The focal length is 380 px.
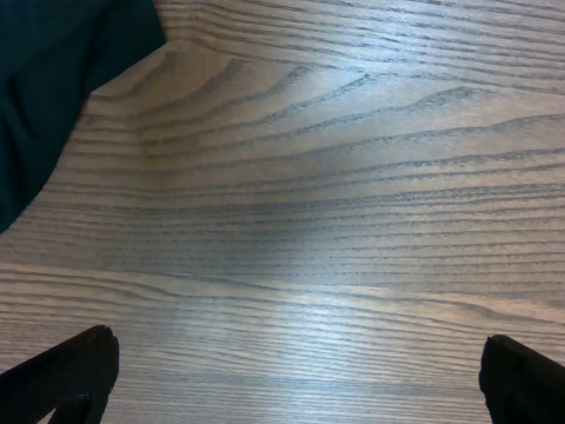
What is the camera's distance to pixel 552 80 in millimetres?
185

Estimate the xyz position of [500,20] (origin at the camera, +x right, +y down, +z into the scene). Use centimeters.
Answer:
(10.4, -9.1, 17.6)

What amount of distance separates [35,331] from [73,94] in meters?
0.151

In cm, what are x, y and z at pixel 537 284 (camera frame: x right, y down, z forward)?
(15.7, 4.5, 22.6)

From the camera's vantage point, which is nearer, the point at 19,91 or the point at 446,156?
the point at 19,91

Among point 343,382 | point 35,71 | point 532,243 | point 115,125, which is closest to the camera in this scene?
point 35,71

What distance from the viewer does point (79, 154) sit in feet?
0.660

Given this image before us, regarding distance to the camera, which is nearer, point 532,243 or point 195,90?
point 195,90

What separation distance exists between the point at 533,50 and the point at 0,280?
31.4 cm

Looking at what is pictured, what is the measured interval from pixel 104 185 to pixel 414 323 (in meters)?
0.199

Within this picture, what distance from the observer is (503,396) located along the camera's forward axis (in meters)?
0.082

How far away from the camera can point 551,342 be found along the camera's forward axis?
9.50 inches

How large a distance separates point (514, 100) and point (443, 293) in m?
0.116

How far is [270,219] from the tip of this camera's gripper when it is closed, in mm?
122

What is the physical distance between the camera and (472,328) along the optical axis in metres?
0.238

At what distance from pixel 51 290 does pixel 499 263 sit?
0.266m

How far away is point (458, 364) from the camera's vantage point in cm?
24.8

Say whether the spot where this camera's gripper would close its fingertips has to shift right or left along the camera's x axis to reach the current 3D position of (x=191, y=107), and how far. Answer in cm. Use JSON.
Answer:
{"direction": "left", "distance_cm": 4.9}

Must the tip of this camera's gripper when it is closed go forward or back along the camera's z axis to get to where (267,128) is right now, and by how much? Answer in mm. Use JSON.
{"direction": "forward", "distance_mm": 100}

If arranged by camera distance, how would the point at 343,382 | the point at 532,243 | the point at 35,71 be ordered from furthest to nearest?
the point at 343,382
the point at 532,243
the point at 35,71

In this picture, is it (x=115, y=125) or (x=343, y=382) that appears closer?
(x=115, y=125)

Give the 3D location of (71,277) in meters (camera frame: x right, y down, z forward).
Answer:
(-0.122, 0.038, 0.227)

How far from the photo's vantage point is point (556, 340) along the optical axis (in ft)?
0.790

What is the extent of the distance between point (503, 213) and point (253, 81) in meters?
0.155

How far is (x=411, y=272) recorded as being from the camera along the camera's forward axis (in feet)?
0.734

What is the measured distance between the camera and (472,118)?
19.2cm

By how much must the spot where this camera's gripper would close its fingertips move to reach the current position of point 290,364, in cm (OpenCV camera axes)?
(0.1, 6.5, 15.3)
